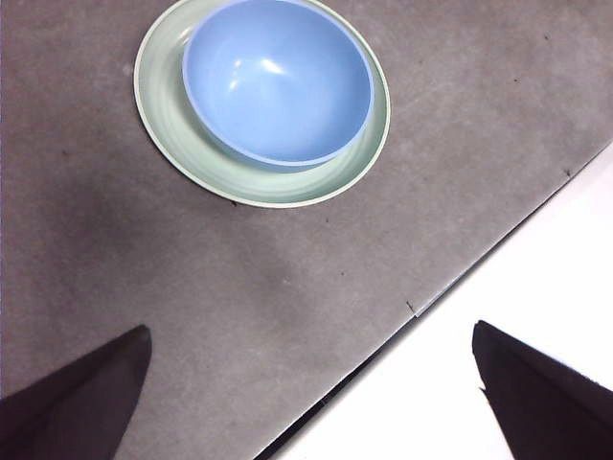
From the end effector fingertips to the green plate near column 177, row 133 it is ten inches.
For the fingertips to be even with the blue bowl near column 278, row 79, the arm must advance eleven inches.
